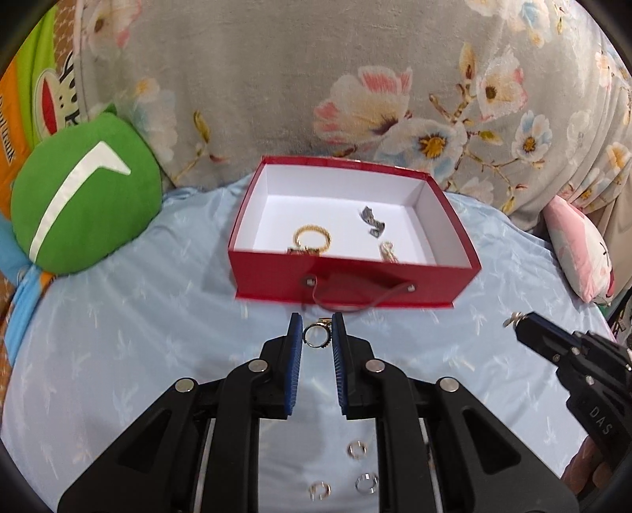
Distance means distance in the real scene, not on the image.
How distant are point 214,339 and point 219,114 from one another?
380 millimetres

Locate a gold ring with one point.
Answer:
(316, 336)

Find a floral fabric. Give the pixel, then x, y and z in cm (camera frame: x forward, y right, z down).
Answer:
(316, 79), at (33.9, 0.1, -30.4)

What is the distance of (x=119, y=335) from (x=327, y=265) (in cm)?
29.2

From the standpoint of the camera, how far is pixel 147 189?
0.39 m

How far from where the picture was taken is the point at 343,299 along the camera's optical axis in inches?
12.47

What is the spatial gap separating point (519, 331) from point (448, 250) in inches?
10.45

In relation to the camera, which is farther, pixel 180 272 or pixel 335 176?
pixel 335 176

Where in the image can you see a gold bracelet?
[312, 239]

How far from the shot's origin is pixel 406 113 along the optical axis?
393 mm

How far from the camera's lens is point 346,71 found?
0.33 m

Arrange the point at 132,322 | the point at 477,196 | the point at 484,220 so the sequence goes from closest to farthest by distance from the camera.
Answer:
the point at 132,322, the point at 484,220, the point at 477,196

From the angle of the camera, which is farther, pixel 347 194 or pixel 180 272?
pixel 347 194

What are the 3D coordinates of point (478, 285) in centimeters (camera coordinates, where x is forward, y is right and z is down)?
(38.0, 30.4, 5.4)

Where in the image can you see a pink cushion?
[580, 253]

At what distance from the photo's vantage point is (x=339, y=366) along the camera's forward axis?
0.277 feet

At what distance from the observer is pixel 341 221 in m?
0.44

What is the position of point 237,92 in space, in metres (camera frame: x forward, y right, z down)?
(0.341, -0.137, -0.289)

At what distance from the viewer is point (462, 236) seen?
1.067ft

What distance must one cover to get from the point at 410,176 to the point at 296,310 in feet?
1.11

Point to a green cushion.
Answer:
[85, 209]

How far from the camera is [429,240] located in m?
0.42

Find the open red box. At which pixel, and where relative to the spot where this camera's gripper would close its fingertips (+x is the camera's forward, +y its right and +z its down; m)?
(355,280), offset (0.155, 0.048, -0.006)
